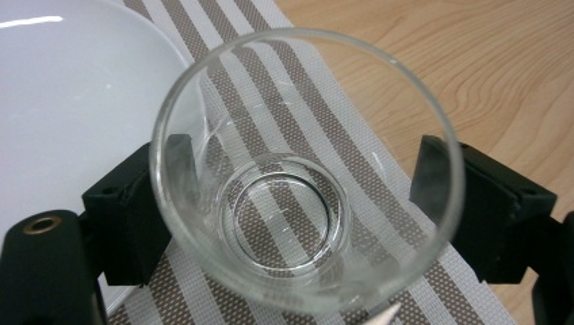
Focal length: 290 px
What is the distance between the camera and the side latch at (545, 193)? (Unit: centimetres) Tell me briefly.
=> I can't tell, because I don't see any side latch.
